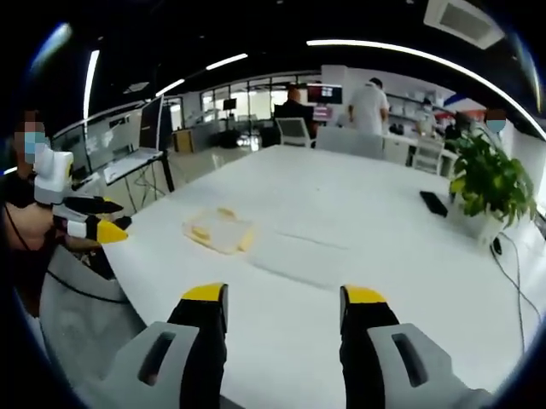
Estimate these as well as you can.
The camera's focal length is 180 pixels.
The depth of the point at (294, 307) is 24.4 cm.
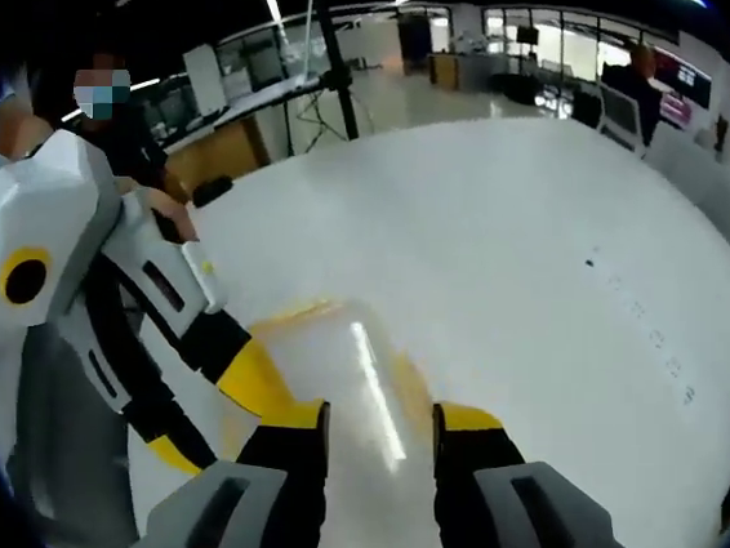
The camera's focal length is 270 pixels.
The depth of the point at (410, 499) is 13.9 cm.
